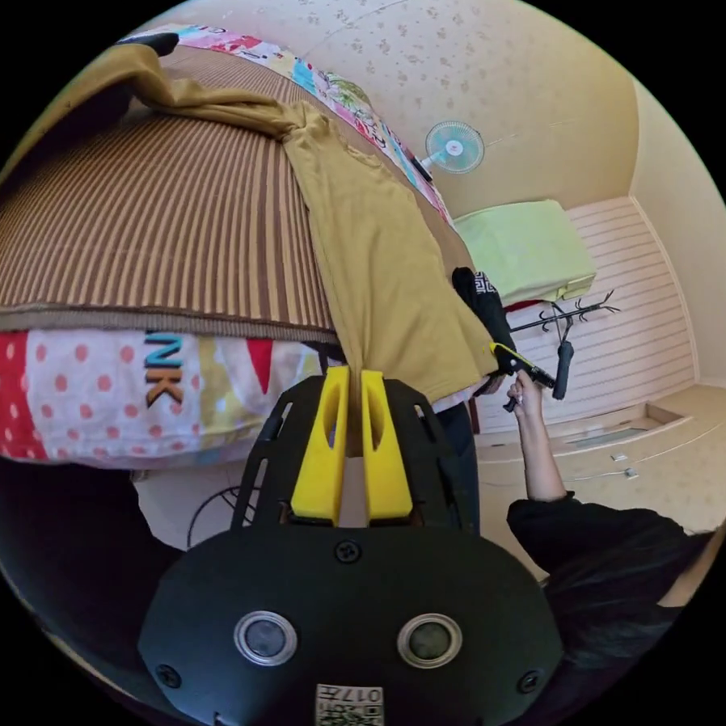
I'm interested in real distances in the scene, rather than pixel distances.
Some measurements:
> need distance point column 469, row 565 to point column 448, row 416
55.7 centimeters
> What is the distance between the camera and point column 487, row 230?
213.5 centimeters
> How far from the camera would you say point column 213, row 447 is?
15.4 centimeters
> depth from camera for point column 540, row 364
222.3 centimeters
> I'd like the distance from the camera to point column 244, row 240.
18.3 centimeters
